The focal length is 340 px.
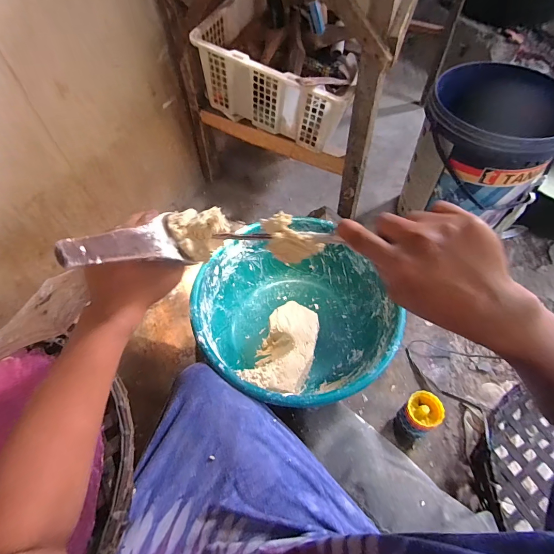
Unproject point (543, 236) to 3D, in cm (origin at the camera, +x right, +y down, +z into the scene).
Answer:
(77.4, -11.8, 97.4)

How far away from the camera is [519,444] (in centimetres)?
69.1

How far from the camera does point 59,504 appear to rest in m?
0.28

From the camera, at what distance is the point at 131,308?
0.35 meters

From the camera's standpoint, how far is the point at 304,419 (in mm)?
690

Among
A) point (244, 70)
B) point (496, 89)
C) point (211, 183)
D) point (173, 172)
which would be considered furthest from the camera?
point (211, 183)

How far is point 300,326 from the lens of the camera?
755 millimetres

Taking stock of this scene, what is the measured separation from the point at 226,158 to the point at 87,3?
566 mm

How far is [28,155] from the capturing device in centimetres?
63.2

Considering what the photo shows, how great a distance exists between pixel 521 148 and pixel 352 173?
1.116 ft

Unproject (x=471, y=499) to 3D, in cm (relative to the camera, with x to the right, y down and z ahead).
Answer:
(37.2, 42.7, 64.3)

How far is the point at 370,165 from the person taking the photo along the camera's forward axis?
48.51 inches

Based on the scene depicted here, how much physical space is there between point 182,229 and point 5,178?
1.599 ft

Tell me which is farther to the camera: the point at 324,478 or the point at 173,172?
the point at 173,172

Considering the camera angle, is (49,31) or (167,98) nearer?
(49,31)

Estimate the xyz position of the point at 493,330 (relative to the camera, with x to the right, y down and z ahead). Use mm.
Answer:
(166, 41, 258)

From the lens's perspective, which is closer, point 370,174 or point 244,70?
point 244,70

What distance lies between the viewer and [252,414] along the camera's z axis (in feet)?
1.87

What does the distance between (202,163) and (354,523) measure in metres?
0.99

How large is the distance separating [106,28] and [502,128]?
0.92 m

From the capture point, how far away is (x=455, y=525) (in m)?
0.55

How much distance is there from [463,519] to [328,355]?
1.241 feet

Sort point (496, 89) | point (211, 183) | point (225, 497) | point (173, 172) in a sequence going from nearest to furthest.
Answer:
point (225, 497)
point (496, 89)
point (173, 172)
point (211, 183)
